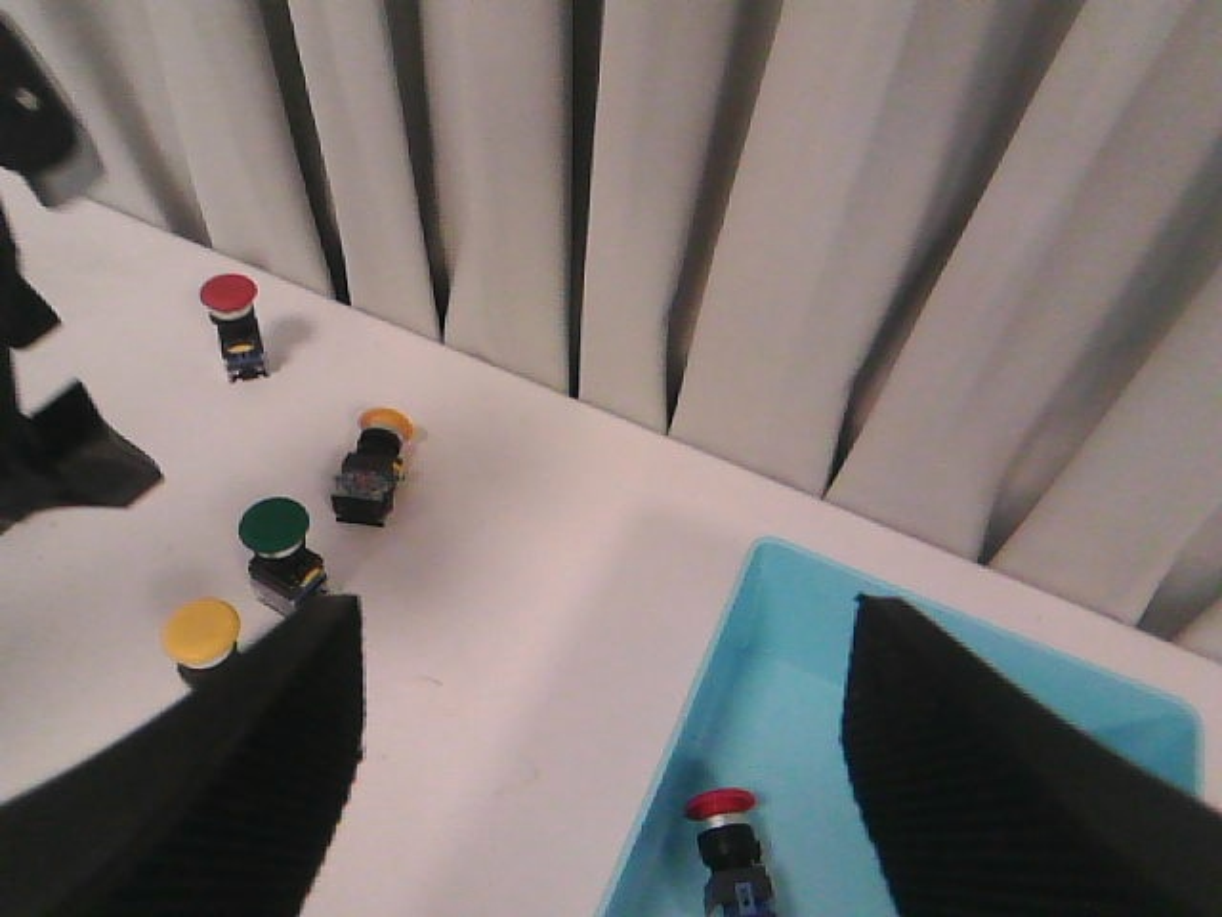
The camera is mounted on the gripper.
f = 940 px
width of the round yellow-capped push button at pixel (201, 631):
3.7 cm
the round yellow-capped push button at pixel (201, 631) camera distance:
49.4 cm
